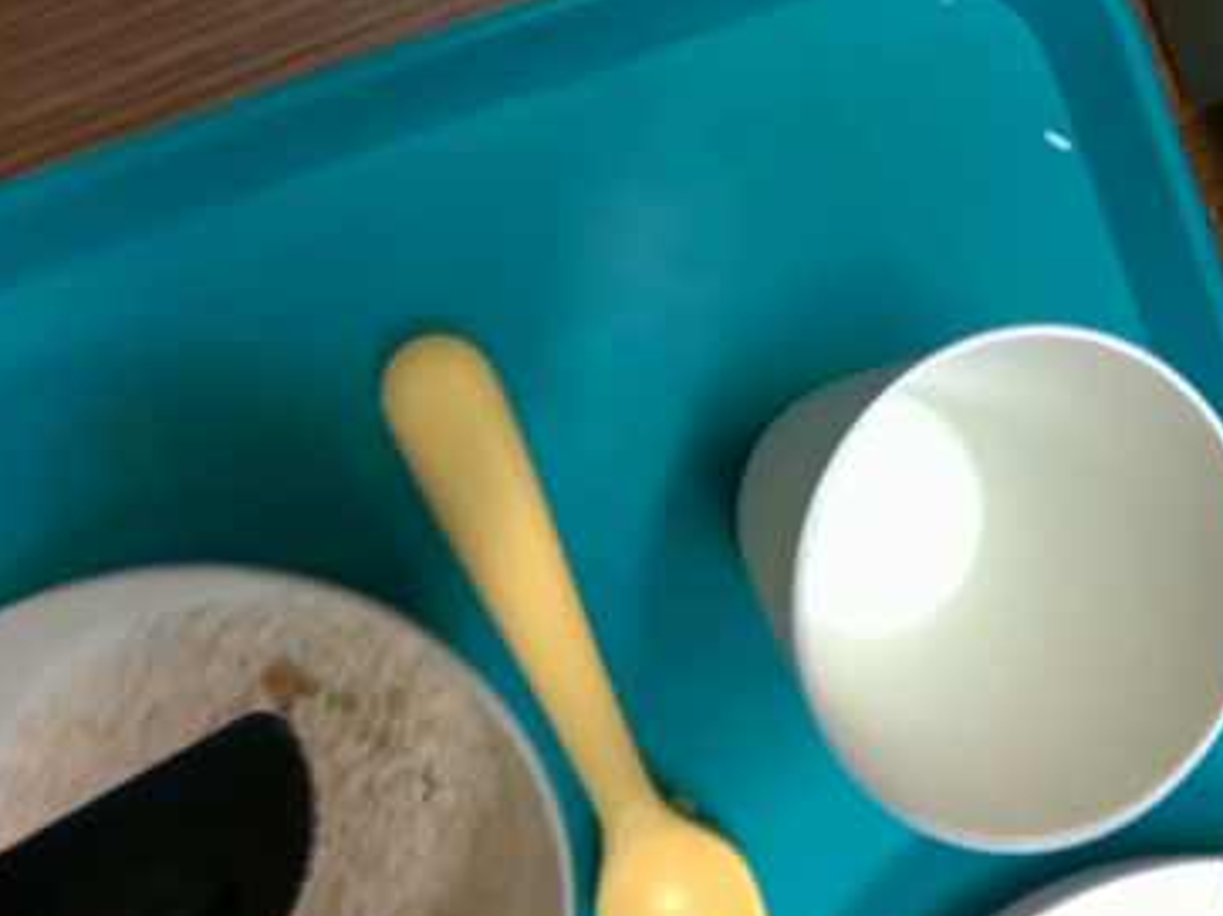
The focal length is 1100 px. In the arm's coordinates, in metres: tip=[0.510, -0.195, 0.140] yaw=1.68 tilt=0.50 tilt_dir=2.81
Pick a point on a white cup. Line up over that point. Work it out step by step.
White cup: pixel (1001, 518)
Where the gripper would land: (618, 536)
Gap right in the picture ≈ 0.075 m
Gap up in the picture ≈ 0.006 m
Picture right, in the arm's axes = (cos(yaw), sin(yaw)) = (cos(1.68), sin(1.68)) = (-0.109, 0.994)
Picture up, in the arm's axes = (-sin(yaw), cos(yaw)) = (-0.994, -0.109)
Move = gap right * picture right + gap up * picture up = 0.075 * (-0.109, 0.994) + 0.006 * (-0.994, -0.109) = (-0.014, 0.074) m
Goal = tip + move = (0.510, -0.195) + (-0.014, 0.074) = (0.496, -0.121) m
Length of the move = sqrt((-0.014)^2 + 0.074^2) = 0.075 m
Lined up to begin with (within 0.02 m)? 0.075 >= 0.02, so no
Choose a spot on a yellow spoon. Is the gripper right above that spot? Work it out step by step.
Yellow spoon: pixel (680, 910)
Where the gripper would land: (618, 536)
Gap right in the picture ≈ 0.013 m
Gap up in the picture ≈ -0.077 m
Picture right, in the arm's axes = (cos(yaw), sin(yaw)) = (cos(1.68), sin(1.68)) = (-0.109, 0.994)
Picture up, in the arm's axes = (-sin(yaw), cos(yaw)) = (-0.994, -0.109)
Move = gap right * picture right + gap up * picture up = 0.013 * (-0.109, 0.994) + (-0.077) * (-0.994, -0.109) = (0.075, 0.021) m
Goal = tip + move = (0.510, -0.195) + (0.075, 0.021) = (0.585, -0.174) m
Length of the move = sqrt(0.075^2 + 0.021^2) = 0.078 m
Lined up (within 0.02 m)? 0.078 >= 0.02, so no
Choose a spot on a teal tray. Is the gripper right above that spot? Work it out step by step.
Teal tray: pixel (799, 157)
Where the gripper would land: (618, 536)
Gap right in the picture ≈ 0.038 m
Gap up in the picture ≈ 0.081 m
Picture right, in the arm's axes = (cos(yaw), sin(yaw)) = (cos(1.68), sin(1.68)) = (-0.109, 0.994)
Picture up, in the arm's axes = (-sin(yaw), cos(yaw)) = (-0.994, -0.109)
Move = gap right * picture right + gap up * picture up = 0.038 * (-0.109, 0.994) + 0.081 * (-0.994, -0.109) = (-0.085, 0.029) m
Goal = tip + move = (0.510, -0.195) + (-0.085, 0.029) = (0.425, -0.166) m
Length of the move = sqrt((-0.085)^2 + 0.029^2) = 0.090 m
Lined up (within 0.02 m)? 0.090 >= 0.02, so no
